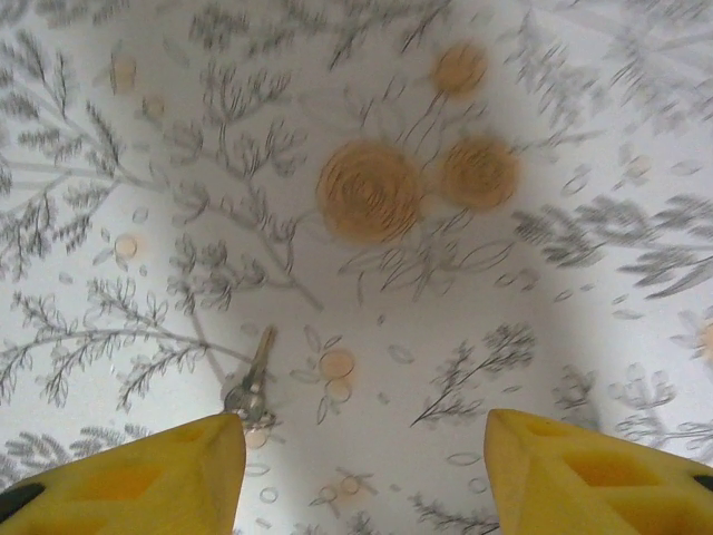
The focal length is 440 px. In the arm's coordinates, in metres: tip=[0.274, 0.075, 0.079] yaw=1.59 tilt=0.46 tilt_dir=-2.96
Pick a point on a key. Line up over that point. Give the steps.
Key: pixel (251, 385)
Going straight down, the gripper lands at: (378, 365)
Offset right in the picture: about -0.049 m
Offset up in the picture: about -0.008 m
Picture right, in the arm's axes = (cos(yaw), sin(yaw)) = (cos(1.59), sin(1.59)) = (-0.019, 1.000)
Picture up, in the arm's axes = (-sin(yaw), cos(yaw)) = (-1.000, -0.019)
Move = offset right * picture right + offset up * picture up = -0.049 * (-0.019, 1.000) + (-0.008) * (-1.000, -0.019) = (0.009, -0.049) m
Target = tip + move = (0.274, 0.075) + (0.009, -0.049) = (0.283, 0.026) m
Distance to move = sqrt(0.009^2 + (-0.049)^2) = 0.050 m
Lined up before the move (within 0.02 m)? 0.050 >= 0.02, so no
